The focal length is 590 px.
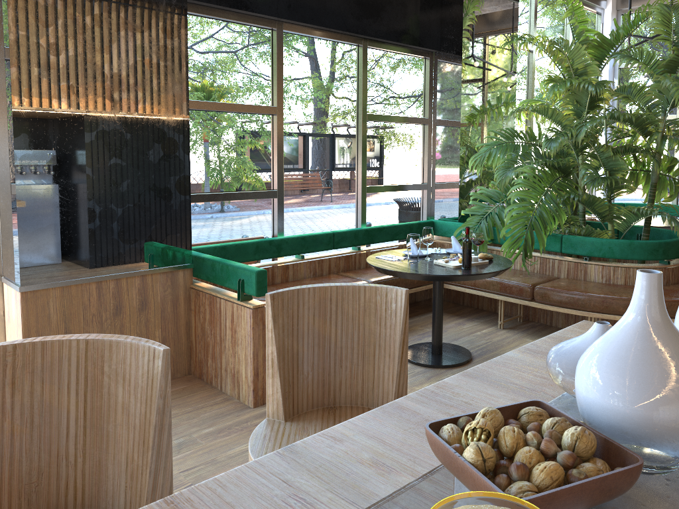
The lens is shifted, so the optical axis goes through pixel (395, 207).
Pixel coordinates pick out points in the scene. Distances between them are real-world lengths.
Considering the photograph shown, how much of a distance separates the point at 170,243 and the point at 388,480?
11.1 feet

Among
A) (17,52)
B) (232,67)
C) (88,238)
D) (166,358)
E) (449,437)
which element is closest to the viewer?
(449,437)

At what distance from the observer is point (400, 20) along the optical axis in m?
5.76

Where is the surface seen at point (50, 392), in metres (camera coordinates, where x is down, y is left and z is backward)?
(0.43, 0.80, -1.36)

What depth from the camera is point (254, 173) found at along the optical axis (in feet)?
16.0

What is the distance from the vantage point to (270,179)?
4.99 meters

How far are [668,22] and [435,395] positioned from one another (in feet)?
16.7

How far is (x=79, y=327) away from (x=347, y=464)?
3192 mm

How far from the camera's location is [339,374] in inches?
77.1

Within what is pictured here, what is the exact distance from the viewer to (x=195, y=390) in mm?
3834

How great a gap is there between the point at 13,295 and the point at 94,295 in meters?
0.42

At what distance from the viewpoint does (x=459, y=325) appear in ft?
17.6

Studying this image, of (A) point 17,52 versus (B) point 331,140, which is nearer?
(A) point 17,52

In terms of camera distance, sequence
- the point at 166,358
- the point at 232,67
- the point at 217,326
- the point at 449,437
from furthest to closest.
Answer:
the point at 232,67
the point at 217,326
the point at 166,358
the point at 449,437

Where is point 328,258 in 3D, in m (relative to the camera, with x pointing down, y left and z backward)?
(0.46, 0.60, -5.26)

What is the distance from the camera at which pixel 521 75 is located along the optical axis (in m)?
7.63

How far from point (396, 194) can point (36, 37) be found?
140 inches

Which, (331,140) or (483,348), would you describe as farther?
(331,140)

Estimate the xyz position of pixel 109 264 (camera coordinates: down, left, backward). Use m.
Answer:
(0.36, 1.78, -3.66)

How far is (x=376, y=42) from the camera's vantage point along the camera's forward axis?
5669mm

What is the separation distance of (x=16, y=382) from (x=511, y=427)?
4.01 feet

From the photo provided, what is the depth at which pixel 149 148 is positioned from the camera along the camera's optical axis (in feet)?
12.4

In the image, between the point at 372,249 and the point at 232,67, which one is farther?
the point at 372,249
